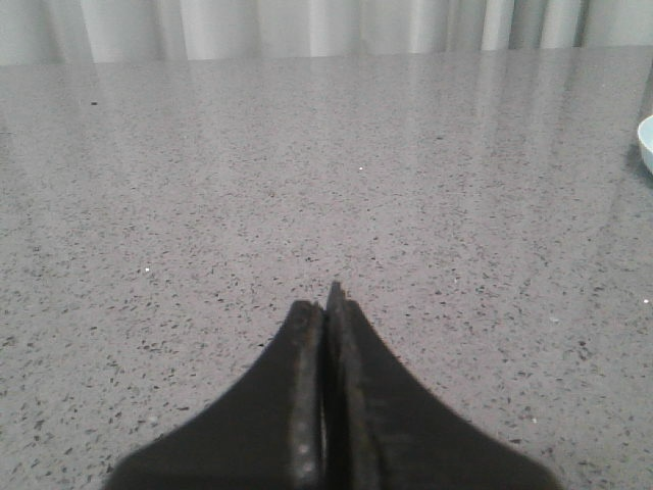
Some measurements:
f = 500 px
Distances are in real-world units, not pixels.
Q: Point (364, 298) and point (278, 193): distance? Use a full sentence.
A: Point (364, 298) and point (278, 193) sit about 12.2 cm from each other.
Q: Depth-wise, point (87, 427) or point (160, 189): which comes first? Use a full sentence.
A: Point (87, 427) and point (160, 189) differ in depth, and the closer of them is point (87, 427).
Q: What's the distance from my viewpoint to point (364, 298)? Use a full sentence.
A: Point (364, 298) has a depth from the camera of 22.6 cm.
Q: Note to self: check how much farther point (278, 193) is from the camera than point (341, 460). Use a full sentence.
A: The depth gap between point (341, 460) and the farther point (278, 193) is 24.2 cm.
Q: Point (456, 230) is it farther from camera than point (556, 123)? (Y/N)
A: N
Q: What is the distance between point (160, 189) and point (341, 460), measured point to point? Use a full sentence.
A: The distance of point (160, 189) from point (341, 460) is about 28.4 cm.
